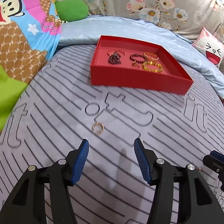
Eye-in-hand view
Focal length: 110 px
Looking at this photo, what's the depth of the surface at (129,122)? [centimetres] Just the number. 17.9
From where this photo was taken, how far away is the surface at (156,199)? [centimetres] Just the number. 4.2
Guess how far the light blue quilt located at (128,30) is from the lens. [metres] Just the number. 0.463
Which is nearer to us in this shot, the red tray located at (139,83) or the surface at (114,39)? red tray located at (139,83)
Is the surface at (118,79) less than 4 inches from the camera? No
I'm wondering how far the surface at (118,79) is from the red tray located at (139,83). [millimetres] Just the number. 44
